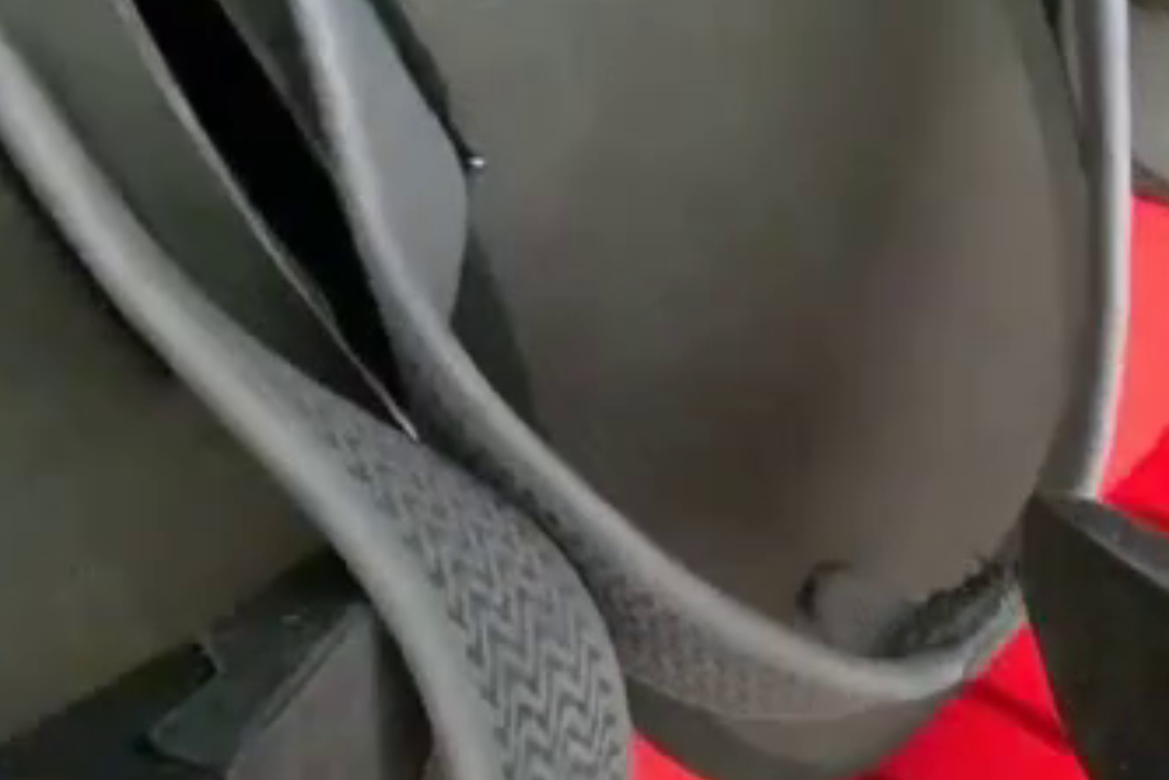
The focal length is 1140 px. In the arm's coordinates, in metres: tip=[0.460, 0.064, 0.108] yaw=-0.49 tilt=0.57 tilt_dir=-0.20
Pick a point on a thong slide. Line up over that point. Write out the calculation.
Thong slide: pixel (663, 148)
Going straight down, the gripper lands at: (569, 444)
Offset right in the image ≈ 0.012 m
Offset up in the image ≈ 0.036 m
Image right, in the arm's axes = (cos(yaw), sin(yaw)) = (cos(-0.49), sin(-0.49)) = (0.882, -0.471)
Image up, in the arm's axes = (-sin(yaw), cos(yaw)) = (0.471, 0.882)
Move = offset right * image right + offset up * image up = 0.012 * (0.882, -0.471) + 0.036 * (0.471, 0.882) = (0.028, 0.026) m
New position = tip + move = (0.460, 0.064) + (0.028, 0.026) = (0.488, 0.090) m
Length of the move = sqrt(0.028^2 + 0.026^2) = 0.038 m
Lined up already (within 0.02 m)? 0.038 >= 0.02, so no
